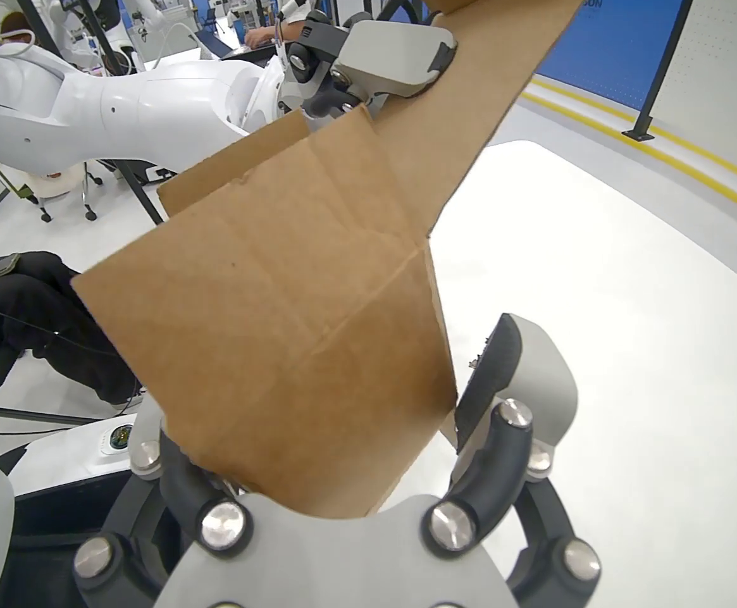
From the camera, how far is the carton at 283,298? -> 73 mm
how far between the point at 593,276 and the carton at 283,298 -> 422 mm
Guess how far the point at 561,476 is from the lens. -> 247 mm
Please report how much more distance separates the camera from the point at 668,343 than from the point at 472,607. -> 265 mm
